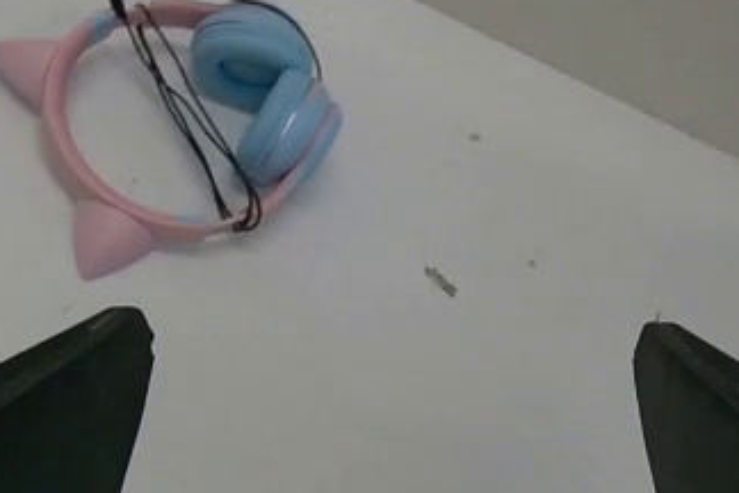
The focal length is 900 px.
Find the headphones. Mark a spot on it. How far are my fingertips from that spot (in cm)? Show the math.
Where the fingertips would meet: pixel (387, 332), depth ≈ 14.9 cm
Headphones: pixel (254, 62), depth ≈ 62.2 cm
Ahead = object depth − fingertip depth = 62.2 − 14.9 = 47.3 cm
Right of the fingertips ≈ -11.2 cm
Down from the fingertips ≈ -13.4 cm
Distance = √(ahead² + right² + down²) = √(47.3² + (-11.2)² + (-13.4)²) = 50.4 cm
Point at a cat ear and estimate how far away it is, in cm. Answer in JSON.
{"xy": [21, 62], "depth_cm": 58.1}
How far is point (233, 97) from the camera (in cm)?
65.5
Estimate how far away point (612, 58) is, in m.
0.922
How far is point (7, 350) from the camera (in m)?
0.493
